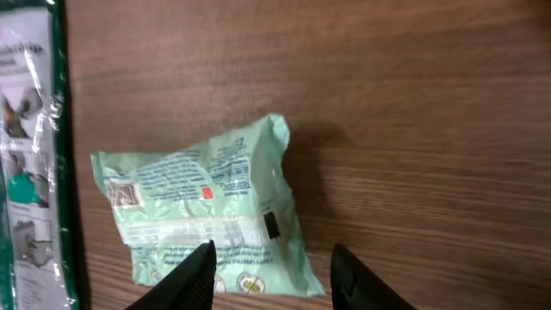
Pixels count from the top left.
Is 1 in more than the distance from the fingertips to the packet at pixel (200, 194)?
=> no
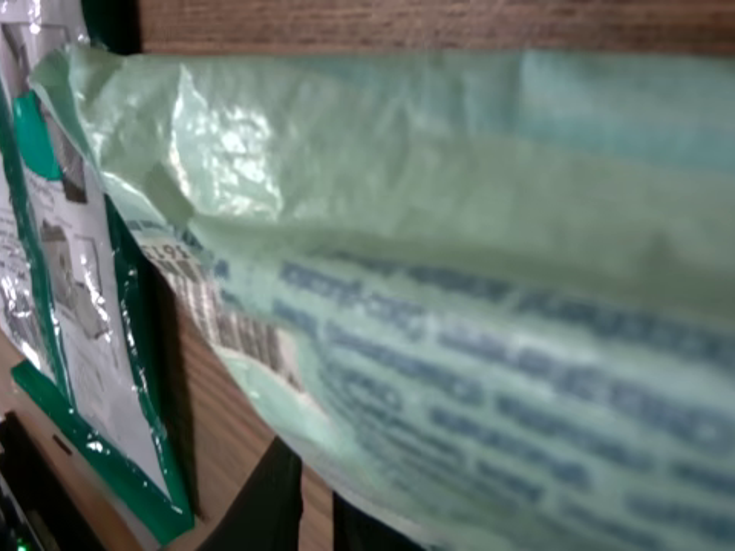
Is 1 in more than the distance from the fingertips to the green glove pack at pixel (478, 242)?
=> no
